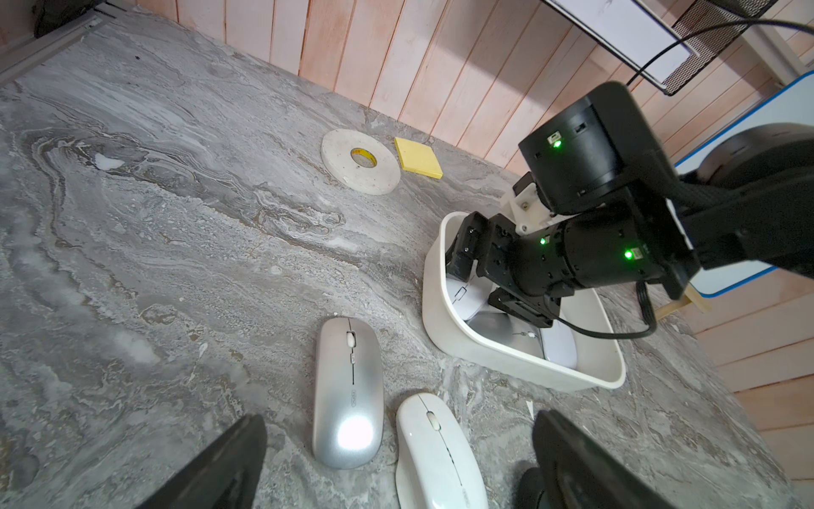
- side shift to align with the white mouse at x=439, y=479: 3 centimeters right
- side shift to align with the silver mouse at x=349, y=393: 4 centimeters left
- the silver mouse at x=349, y=393 forward separation from the gripper tips along the tool axis: 9 centimeters
- EE-frame vertical error the white mouse at x=439, y=479: 13 centimeters down
- axial distance tip to the white mouse at x=439, y=479: 5 centimeters
